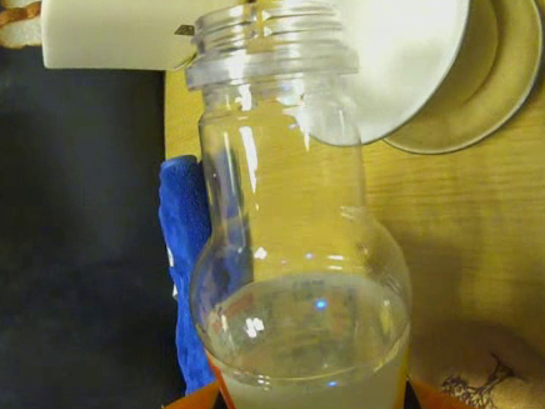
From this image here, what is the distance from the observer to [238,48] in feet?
0.26

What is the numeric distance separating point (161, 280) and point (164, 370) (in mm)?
136

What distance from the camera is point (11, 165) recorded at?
37.8 cm

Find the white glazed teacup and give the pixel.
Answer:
(385,34)

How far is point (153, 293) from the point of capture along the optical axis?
1.546ft

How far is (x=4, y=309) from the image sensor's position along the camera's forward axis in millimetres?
361

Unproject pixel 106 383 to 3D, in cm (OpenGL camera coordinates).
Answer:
(-21.3, -24.5, -42.1)

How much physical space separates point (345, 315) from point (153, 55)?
35.0 centimetres

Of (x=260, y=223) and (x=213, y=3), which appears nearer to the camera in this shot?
(x=260, y=223)

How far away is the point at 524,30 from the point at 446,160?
0.228 ft

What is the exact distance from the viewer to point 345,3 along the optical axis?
14.1 cm

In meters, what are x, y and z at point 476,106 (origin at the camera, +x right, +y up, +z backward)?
(0.073, 0.041, -0.127)

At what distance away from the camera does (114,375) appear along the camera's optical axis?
0.43m

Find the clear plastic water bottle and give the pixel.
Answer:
(296, 267)

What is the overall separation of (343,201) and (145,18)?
252 mm

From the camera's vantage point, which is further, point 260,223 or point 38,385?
point 38,385

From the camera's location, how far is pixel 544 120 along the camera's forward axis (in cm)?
11.5

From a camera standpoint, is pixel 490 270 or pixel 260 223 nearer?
pixel 260 223

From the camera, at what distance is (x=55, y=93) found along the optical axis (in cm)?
40.9
